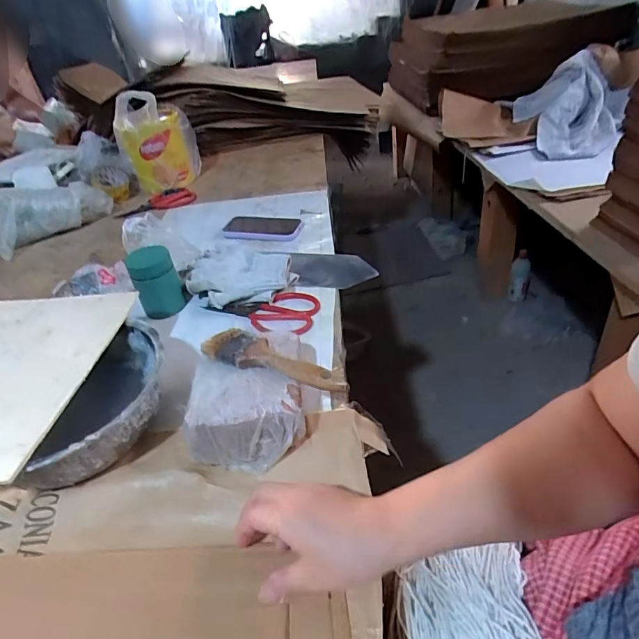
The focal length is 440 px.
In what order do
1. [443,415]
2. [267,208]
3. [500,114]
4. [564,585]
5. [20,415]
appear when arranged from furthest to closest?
[500,114] > [443,415] > [267,208] > [20,415] > [564,585]

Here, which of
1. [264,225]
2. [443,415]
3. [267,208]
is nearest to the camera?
[264,225]

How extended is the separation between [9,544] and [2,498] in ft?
0.162

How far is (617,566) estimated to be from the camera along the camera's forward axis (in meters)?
0.360

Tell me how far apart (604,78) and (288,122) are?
39.60 inches

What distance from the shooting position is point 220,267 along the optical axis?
2.369 ft

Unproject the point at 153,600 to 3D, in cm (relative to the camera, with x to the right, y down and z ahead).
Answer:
(-12.0, 20.3, 32.2)

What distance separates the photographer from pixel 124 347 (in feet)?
1.808

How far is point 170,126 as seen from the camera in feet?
3.587

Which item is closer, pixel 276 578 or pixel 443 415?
pixel 276 578

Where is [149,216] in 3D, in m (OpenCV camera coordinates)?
(-0.306, -0.185, 0.799)

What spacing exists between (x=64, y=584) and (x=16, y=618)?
0.104ft

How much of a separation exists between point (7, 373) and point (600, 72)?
68.37 inches

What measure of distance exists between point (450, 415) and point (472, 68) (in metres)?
1.329

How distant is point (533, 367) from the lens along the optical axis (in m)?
1.426

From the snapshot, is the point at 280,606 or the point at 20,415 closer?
the point at 280,606

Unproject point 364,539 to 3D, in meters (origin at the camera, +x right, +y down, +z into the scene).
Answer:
(0.030, 0.150, 0.302)

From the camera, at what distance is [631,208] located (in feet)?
2.900

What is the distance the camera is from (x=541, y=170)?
1.287m

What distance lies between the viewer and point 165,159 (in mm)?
1130

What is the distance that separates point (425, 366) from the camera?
153.9 centimetres

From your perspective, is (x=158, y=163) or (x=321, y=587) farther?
(x=158, y=163)

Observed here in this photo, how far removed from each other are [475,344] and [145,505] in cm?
133.0
